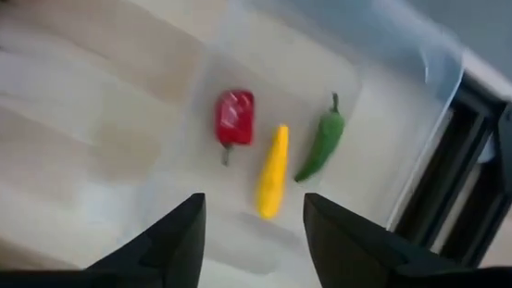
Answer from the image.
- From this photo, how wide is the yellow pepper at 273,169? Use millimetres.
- About 16 millimetres
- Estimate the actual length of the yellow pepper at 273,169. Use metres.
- About 0.065 metres
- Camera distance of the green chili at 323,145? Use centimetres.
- About 20.6 centimetres
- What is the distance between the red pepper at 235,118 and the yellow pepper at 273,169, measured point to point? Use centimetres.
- About 4.4 centimetres
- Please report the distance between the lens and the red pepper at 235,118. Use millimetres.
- About 187 millimetres
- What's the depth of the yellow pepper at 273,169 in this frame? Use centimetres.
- About 20.1 centimetres
